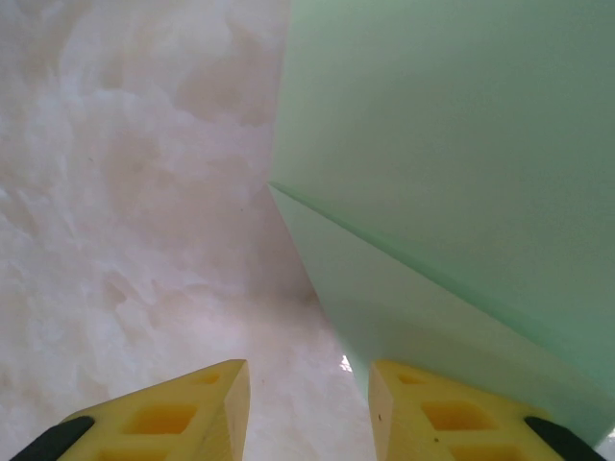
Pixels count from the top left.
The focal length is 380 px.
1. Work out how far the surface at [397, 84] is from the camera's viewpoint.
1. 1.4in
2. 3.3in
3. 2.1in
2
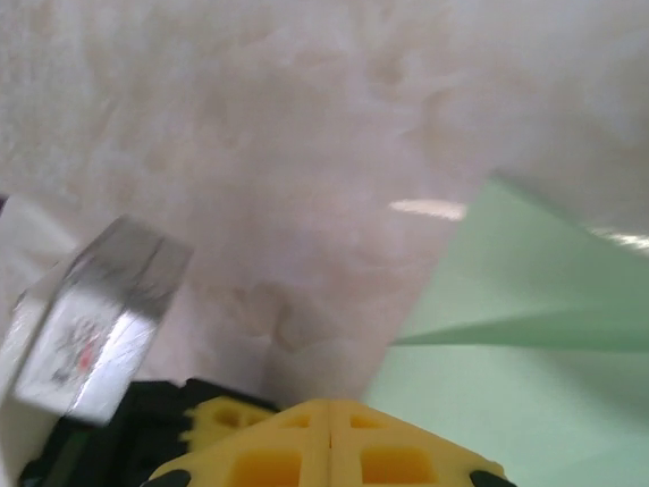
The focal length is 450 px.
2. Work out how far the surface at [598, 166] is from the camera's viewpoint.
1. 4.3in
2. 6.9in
1
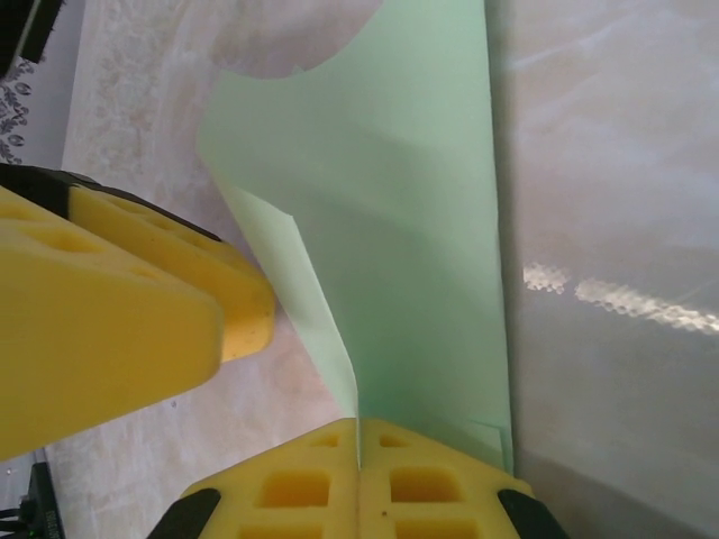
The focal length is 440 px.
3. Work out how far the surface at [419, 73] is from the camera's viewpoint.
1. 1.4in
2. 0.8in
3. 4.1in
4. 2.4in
3
